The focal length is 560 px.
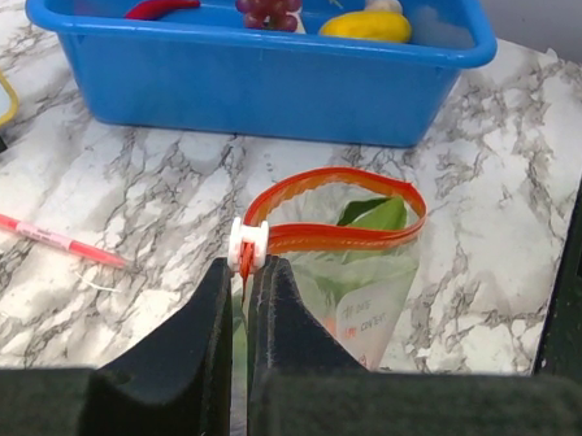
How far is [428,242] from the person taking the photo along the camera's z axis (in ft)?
1.578

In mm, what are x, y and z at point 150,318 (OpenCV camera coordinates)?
(-102, 72, 405)

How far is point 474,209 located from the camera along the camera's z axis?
1.680 ft

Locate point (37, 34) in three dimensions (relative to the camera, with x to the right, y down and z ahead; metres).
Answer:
(-0.294, -0.213, 0.633)

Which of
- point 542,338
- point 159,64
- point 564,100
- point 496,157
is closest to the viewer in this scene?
point 542,338

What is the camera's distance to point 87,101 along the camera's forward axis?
51.6 centimetres

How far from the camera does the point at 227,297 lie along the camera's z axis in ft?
0.369

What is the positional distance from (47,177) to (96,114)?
82mm

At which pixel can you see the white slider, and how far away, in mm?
(251, 240), 138 mm

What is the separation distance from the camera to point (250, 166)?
51.9 centimetres

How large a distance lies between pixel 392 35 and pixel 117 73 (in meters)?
0.308

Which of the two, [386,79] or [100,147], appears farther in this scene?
[100,147]

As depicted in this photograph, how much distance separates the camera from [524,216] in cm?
51.3

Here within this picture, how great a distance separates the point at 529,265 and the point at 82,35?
0.413m

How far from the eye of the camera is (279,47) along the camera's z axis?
17.32 inches

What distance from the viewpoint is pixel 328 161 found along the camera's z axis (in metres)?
0.535

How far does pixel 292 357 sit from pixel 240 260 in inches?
2.20

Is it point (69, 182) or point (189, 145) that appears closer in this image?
point (69, 182)
